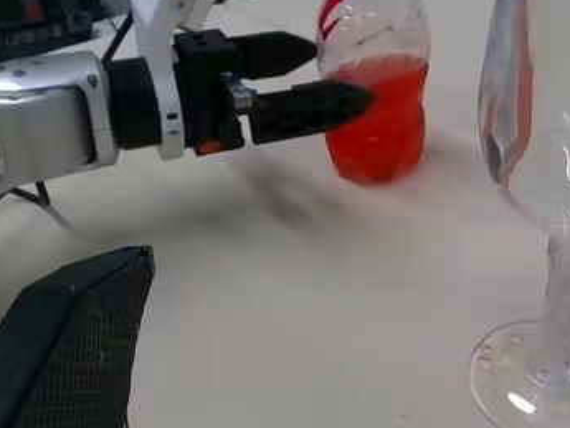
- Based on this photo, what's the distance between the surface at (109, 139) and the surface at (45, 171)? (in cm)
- The surface at (109, 139) and the surface at (45, 171) sit about 3.6 cm from each other.
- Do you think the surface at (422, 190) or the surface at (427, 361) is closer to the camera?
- Depth-wise, of the surface at (422, 190) and the surface at (427, 361), the nearer is the surface at (427, 361).
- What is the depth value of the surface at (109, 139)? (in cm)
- The picture puts the surface at (109, 139) at a depth of 33.6 cm.
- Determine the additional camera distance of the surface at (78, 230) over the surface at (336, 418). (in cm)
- From the camera, the surface at (78, 230) is more distant than the surface at (336, 418) by 13.5 cm.
